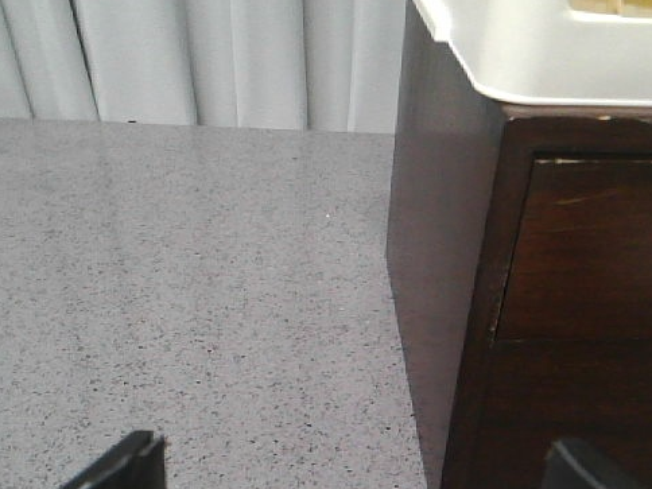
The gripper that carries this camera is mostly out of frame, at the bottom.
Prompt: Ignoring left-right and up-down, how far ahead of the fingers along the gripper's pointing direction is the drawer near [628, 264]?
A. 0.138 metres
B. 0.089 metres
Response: A

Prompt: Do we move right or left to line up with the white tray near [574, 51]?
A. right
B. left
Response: A

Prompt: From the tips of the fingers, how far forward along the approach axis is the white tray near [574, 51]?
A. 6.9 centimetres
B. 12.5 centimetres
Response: B

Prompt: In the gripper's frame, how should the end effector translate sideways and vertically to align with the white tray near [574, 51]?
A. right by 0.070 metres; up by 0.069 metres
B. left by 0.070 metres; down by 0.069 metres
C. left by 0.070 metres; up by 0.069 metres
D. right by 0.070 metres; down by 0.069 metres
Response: A

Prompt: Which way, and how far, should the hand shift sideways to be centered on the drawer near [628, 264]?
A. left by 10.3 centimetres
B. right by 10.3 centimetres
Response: B

